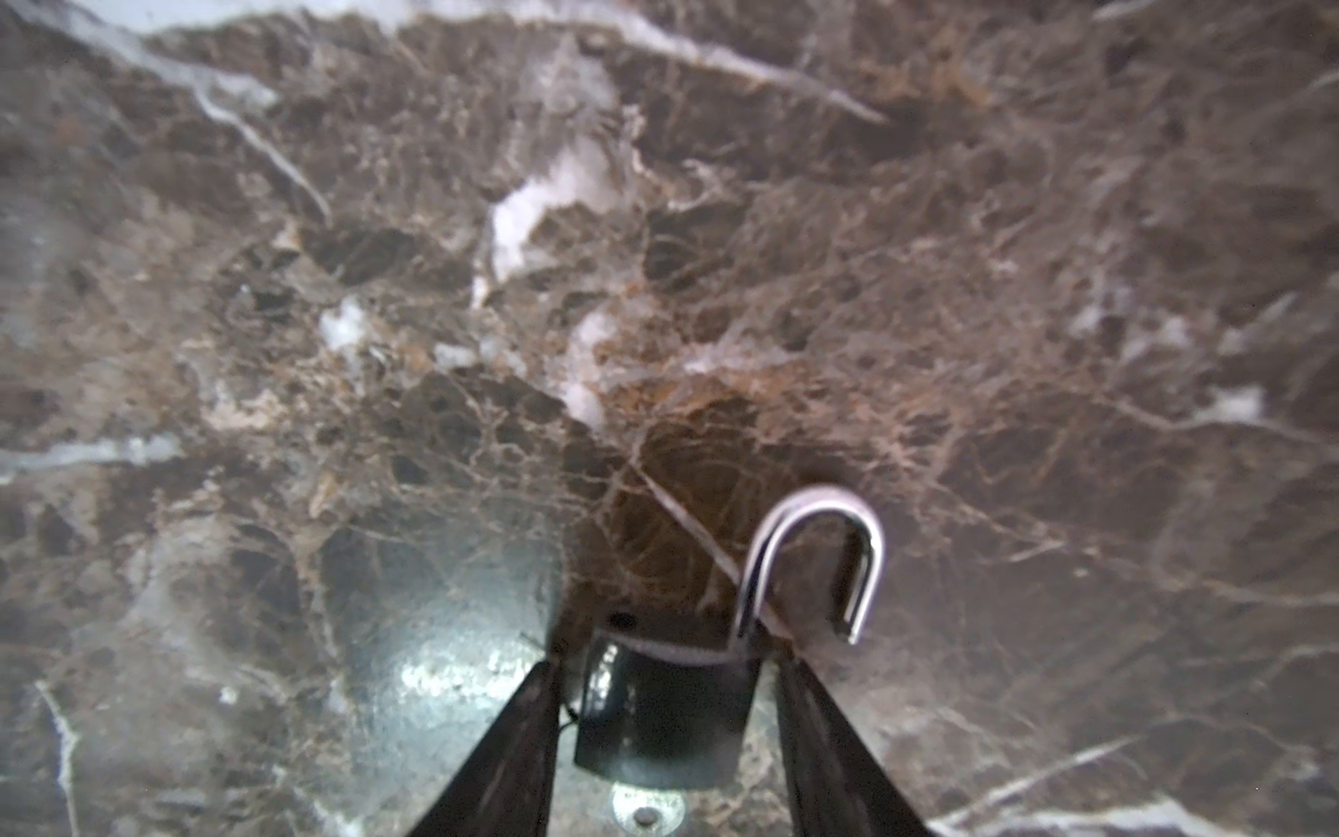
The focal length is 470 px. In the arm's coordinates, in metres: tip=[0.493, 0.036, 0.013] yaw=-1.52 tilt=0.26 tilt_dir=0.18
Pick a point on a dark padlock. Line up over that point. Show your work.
Dark padlock: at (667, 717)
Going straight down, the gripper lands at: (660, 688)
Gap right in the picture ~ 0.002 m
Gap up in the picture ~ 0.004 m
Picture right, in the arm's axes = (cos(yaw), sin(yaw)) = (cos(-1.52), sin(-1.52)) = (0.051, -0.999)
Picture up, in the arm's axes = (-sin(yaw), cos(yaw)) = (0.999, 0.051)
Move = gap right * picture right + gap up * picture up = 0.002 * (0.051, -0.999) + 0.004 * (0.999, 0.051) = (0.004, -0.002) m
Target = tip + move = (0.493, 0.036) + (0.004, -0.002) = (0.497, 0.034) m
Distance to move = sqrt(0.004**2 + (-0.002)**2) = 0.004 m
Lined up to begin with (within 0.02 m)? 0.004 < 0.02, so yes
